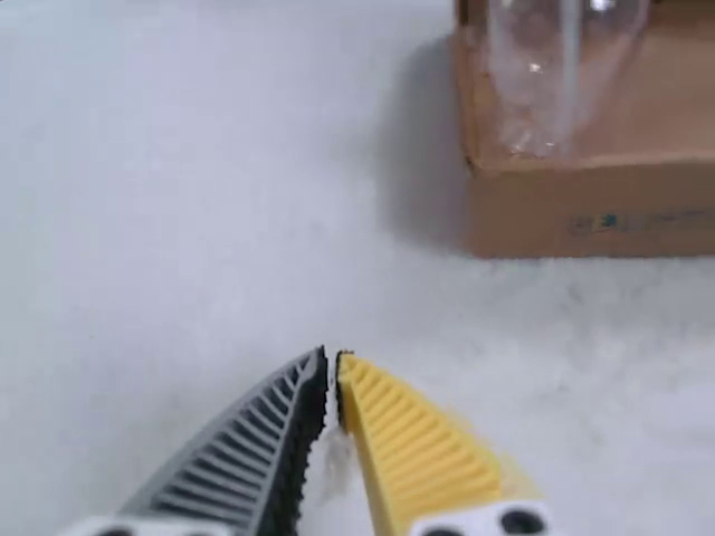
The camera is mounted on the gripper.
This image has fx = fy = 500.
Q1. Is it the case that point [168, 180] is closer to the camera than point [625, 347]?
A1. No.

Q2. Quick one: point [181, 65] nearer the lens than point [25, 487]?
A2. No.

Q3. Tell me the distance from the viewpoint to point [222, 444].
A3. 9.3 cm.

